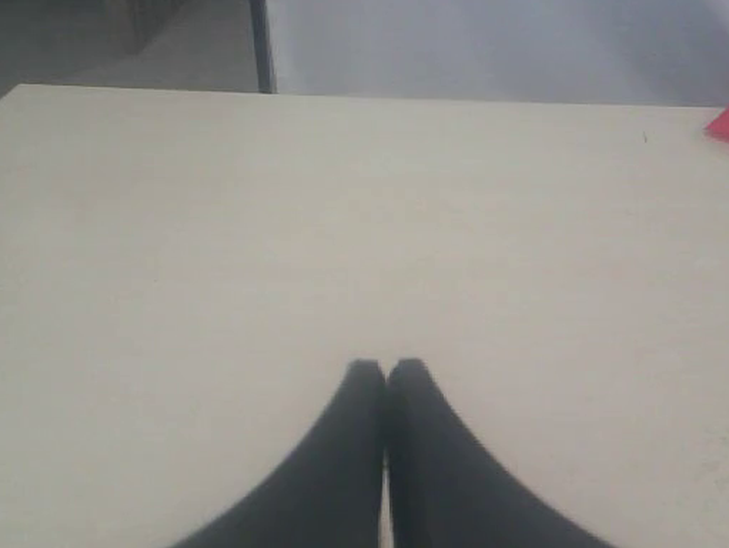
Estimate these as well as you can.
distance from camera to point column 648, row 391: 36.0 cm
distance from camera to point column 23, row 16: 279.0 cm
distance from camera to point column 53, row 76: 233.1 cm
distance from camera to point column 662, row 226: 48.3 cm
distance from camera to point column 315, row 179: 53.5 cm
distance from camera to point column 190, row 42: 262.8 cm
